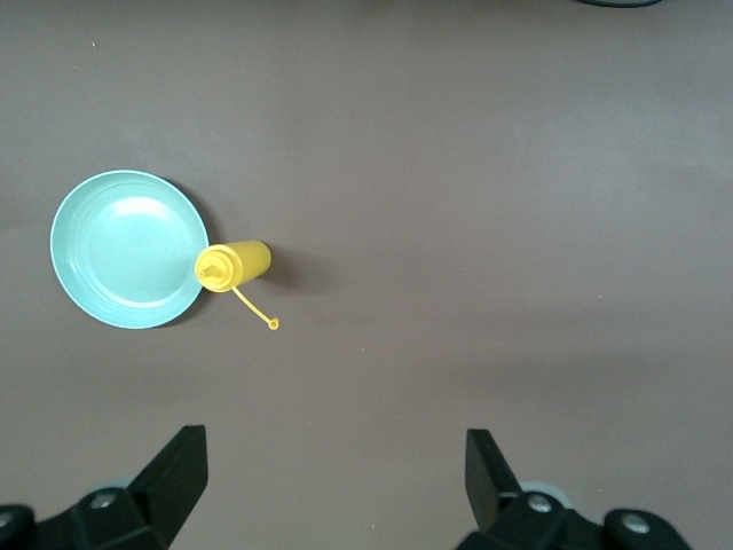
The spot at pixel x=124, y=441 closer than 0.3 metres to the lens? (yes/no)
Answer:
no
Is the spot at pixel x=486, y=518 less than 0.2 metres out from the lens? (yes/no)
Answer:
yes
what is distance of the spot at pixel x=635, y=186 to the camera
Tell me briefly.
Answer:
Somewhere near 0.562 metres.
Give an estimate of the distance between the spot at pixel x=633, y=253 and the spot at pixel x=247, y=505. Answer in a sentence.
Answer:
The distance is about 0.628 metres.
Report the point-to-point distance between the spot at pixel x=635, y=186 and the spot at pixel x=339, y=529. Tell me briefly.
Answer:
Just about 0.614 metres.
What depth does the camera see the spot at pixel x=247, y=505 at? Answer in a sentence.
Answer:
I'd estimate 0.623 metres.
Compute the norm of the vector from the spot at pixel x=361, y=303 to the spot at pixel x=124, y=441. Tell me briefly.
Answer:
approx 0.384 metres
